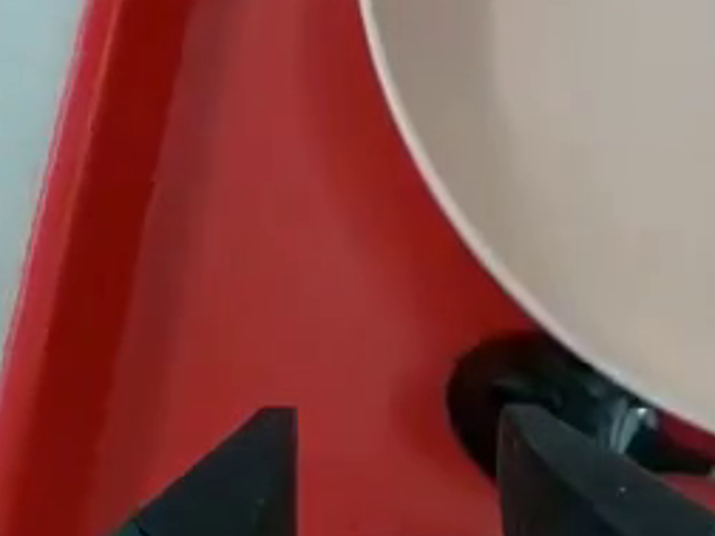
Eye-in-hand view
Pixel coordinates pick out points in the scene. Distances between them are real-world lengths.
Q1. How far from point (x=177, y=421) is point (x=514, y=324)? Round it.
A1. about 9 cm

Q2. In terms of distance to the camera, which is greater: point (x=611, y=361) or point (x=455, y=372)?
A2. point (x=455, y=372)

Q3. is the camera less than 35 cm away from point (x=72, y=338)
(Y/N)
A3. Y

